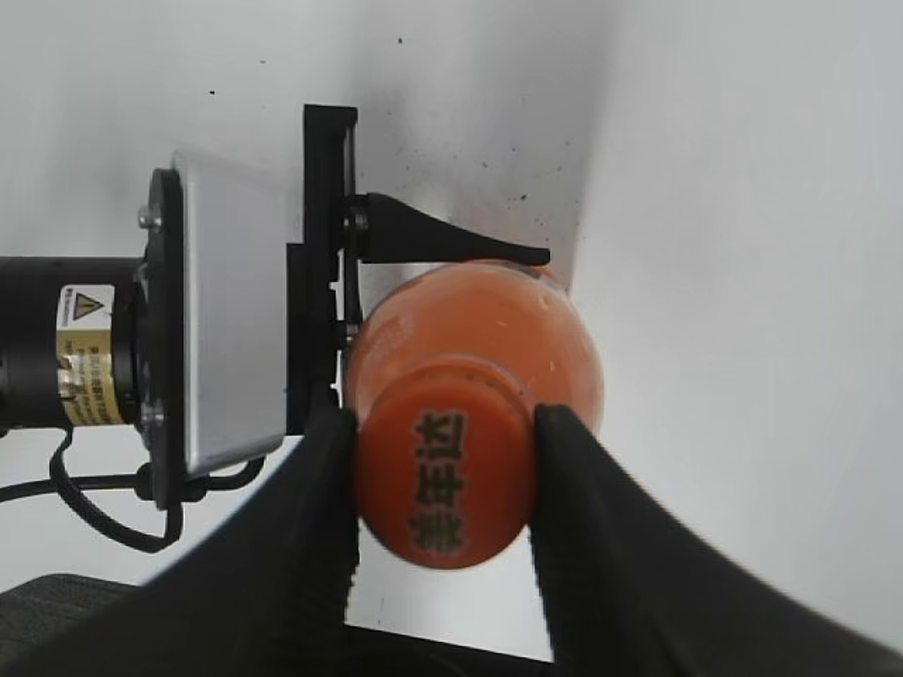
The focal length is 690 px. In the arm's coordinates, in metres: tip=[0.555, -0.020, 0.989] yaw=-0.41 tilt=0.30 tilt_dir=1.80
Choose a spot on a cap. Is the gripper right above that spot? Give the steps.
Cap: at (447, 480)
Spot straight below the gripper: (448, 458)
Offset right in the image ≈ 0.001 m
Offset up in the image ≈ -0.002 m
Image right, in the arm's axes = (cos(yaw), sin(yaw)) = (cos(-0.41), sin(-0.41)) = (0.917, -0.399)
Image up, in the arm's axes = (-sin(yaw), cos(yaw)) = (0.399, 0.917)
Move = offset right × image right + offset up × image up = 0.001 × (0.917, -0.399) + (-0.002) × (0.399, 0.917) = (0.000, -0.002) m
Goal = tip + move = (0.555, -0.020) + (0.000, -0.002) = (0.555, -0.022) m
Distance to move = √(0.000² + (-0.002)²) = 0.002 m
Lined up (within 0.02 m)? 0.002 < 0.02, so yes
